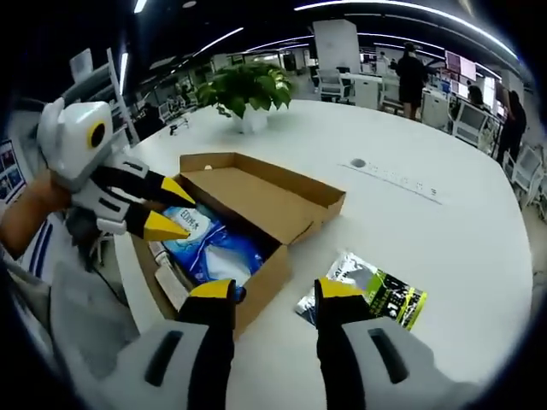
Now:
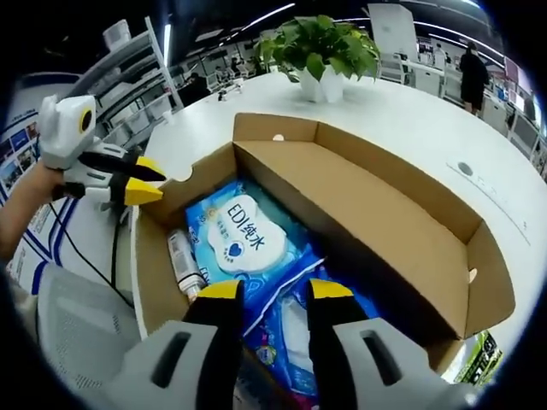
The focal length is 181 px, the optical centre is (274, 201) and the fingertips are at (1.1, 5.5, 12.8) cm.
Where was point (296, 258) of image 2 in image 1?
[212, 227]
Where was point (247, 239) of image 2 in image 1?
[190, 226]
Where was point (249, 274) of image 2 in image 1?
[192, 243]
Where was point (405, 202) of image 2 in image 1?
[286, 194]
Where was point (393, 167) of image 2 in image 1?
[282, 176]
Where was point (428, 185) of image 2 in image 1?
[305, 182]
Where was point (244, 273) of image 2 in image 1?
[190, 243]
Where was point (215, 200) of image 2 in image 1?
[172, 209]
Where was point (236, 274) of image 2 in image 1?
[186, 245]
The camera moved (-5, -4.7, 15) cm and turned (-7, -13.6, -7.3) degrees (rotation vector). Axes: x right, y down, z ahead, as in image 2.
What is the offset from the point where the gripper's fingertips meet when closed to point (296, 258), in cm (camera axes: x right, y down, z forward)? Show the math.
Same point in image 1: (212, 227)
Lens distortion: small
With the camera's turn undone = (212, 227) rotated by (7, 13.6, 7.3) degrees = (256, 199)
Disparity in y = 199 - 258 = -59 px
Pixels from centre = 199 - 201 = -2 px
Depth = (focal length * move down - pixels from centre * move ahead) / disparity = (181 * (-4.7) - (-2) * 15) / (-59) = (-850.7 - (-30)) / (-59) = -820.7 / (-59) = 13.9 cm
Right of the camera: about 1.8 cm
Down from the camera: about 4.5 cm
From the fingertips = (right, down, depth) - fingertips = (1.8, 4.5, 13.9) - (1.1, 5.5, 12.8) = (0.7, -1.0, 1.1) cm
Between the fingers? maybe
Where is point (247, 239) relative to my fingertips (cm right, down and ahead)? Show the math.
Same point in image 1: (190, 226)
Lens distortion: small
With the camera's turn undone = (190, 226) rotated by (7, 13.6, 7.3) degrees = (237, 195)
Disparity in y = 195 - 239 = -44 px
Pixels from centre = 195 - 201 = -6 px
Depth = (focal length * move down - pixels from centre * move ahead) / disparity = (181 * (-4.7) - (-6) * 15) / (-44) = (-850.7 - (-90)) / (-44) = -760.7 / (-44) = 17.3 cm
Right of the camera = (x - centre x) * depth / focal length = (247 - 274) * 17.3 / 181 = -2.6 cm
Down from the camera = (y - centre y) * depth / focal length = (239 - 201) * 17.3 / 181 = 3.6 cm
From the fingertips = (right, down, depth) - fingertips = (-2.6, 3.6, 17.3) - (1.1, 5.5, 12.8) = (-3.7, -1.9, 4.5) cm
Between the fingers? no
